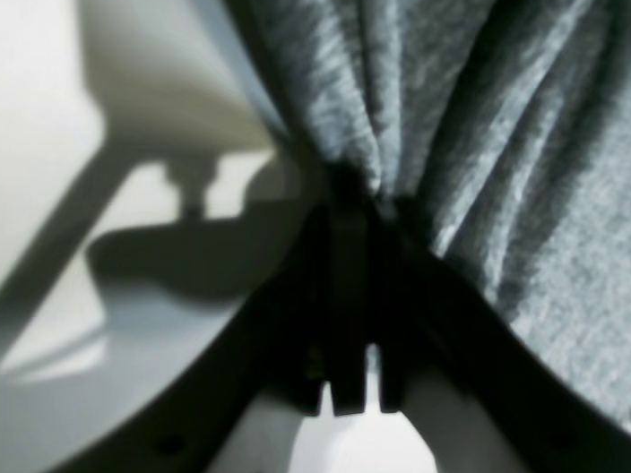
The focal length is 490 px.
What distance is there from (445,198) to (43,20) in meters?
0.089

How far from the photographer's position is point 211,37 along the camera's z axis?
10.3 centimetres

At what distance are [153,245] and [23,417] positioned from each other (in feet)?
0.173

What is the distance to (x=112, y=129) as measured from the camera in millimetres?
104

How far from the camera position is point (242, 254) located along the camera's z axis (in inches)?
4.88

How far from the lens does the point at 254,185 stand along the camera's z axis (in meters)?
0.118

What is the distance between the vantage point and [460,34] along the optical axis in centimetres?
11.2

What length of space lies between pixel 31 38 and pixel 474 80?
0.295 feet

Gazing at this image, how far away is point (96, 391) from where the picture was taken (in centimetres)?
12.6

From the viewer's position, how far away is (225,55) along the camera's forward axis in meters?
0.105

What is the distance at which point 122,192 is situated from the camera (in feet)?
0.359

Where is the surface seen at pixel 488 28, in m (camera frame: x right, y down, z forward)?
(0.041, -0.049, 0.112)

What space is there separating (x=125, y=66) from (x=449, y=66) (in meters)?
0.069

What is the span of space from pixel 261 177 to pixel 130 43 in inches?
1.49

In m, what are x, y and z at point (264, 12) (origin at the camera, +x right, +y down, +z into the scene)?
(-0.010, -0.046, 0.103)

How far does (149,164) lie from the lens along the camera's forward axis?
4.29 inches

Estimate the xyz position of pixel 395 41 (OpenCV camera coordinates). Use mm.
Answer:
(18, -42, 105)

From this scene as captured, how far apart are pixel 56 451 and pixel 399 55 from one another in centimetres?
12.7
